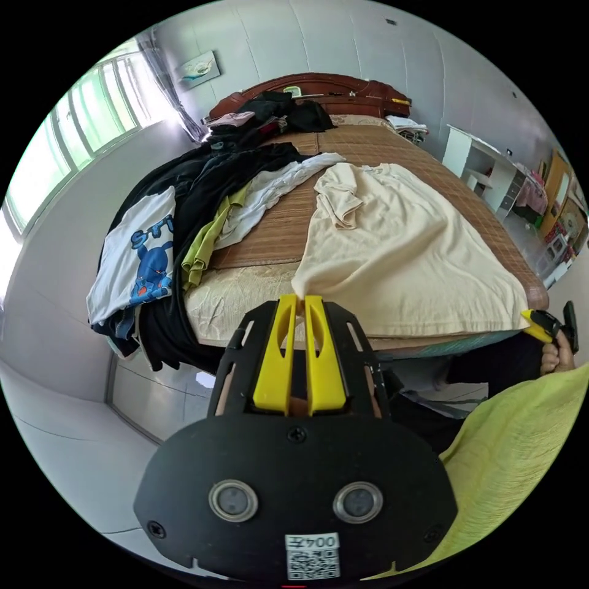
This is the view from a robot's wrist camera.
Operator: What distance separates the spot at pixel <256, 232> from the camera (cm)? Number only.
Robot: 47.0
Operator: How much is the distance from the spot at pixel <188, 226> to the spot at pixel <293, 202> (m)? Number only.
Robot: 0.343
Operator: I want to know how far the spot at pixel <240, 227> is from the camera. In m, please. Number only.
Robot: 0.475
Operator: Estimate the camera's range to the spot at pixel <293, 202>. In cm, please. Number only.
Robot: 51.9
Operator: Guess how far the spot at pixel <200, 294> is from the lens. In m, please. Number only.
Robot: 0.349
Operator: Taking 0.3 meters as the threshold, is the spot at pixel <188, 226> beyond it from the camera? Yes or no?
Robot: yes
